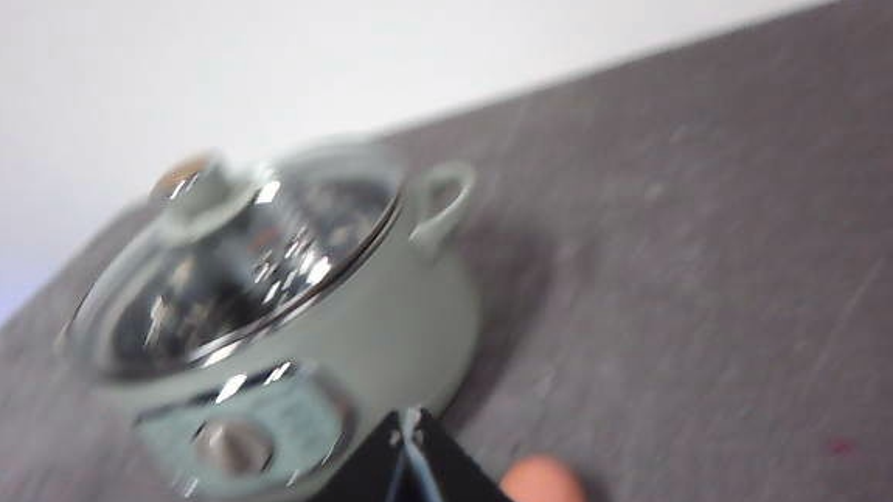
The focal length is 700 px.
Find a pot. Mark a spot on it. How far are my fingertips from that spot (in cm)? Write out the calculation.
Where the fingertips would meet: pixel (407, 428), depth ~ 13.4 cm
Pot: pixel (320, 344), depth ~ 35.7 cm
Ahead = object depth - fingertip depth = 35.7 - 13.4 = 22.3 cm
Right of the fingertips ~ -4.5 cm
Down from the fingertips ~ 0.0 cm
Distance = sqrt(ahead**2 + right**2 + down**2) = sqrt(22.3**2 + (-4.5)**2 + 0.0**2) = 22.7 cm
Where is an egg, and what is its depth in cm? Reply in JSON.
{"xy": [550, 496], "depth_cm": 32.9}
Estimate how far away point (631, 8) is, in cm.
72.6
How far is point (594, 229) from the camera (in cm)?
53.4
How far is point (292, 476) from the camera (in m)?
0.379
